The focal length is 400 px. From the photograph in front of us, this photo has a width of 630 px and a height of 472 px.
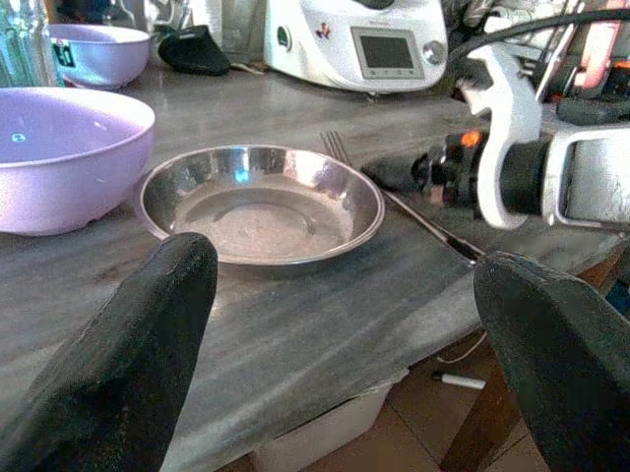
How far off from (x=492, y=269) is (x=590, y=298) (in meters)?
0.024

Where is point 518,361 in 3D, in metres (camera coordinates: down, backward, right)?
(0.026, -0.083, 0.042)

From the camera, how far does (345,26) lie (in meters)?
0.573

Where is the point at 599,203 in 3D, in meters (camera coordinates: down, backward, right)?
(-0.017, -0.198, 0.141)

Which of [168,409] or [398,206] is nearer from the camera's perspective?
[168,409]

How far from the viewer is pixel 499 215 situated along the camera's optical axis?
0.239 metres

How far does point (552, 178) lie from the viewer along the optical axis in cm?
21.1

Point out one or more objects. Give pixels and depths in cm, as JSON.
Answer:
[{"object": "fork", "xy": [413, 210], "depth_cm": 32.2}]

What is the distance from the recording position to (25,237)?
24.3 cm

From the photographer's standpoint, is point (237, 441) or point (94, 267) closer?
point (237, 441)

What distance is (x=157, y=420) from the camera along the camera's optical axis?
0.226ft

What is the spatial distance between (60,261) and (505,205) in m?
0.263

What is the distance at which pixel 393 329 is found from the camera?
0.702 feet

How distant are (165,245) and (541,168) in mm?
208

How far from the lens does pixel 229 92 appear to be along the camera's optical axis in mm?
562

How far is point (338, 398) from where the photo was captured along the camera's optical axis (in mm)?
185

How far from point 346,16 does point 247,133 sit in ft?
0.912

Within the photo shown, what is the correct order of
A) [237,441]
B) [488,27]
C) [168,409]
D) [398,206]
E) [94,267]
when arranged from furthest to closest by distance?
[488,27]
[398,206]
[94,267]
[237,441]
[168,409]
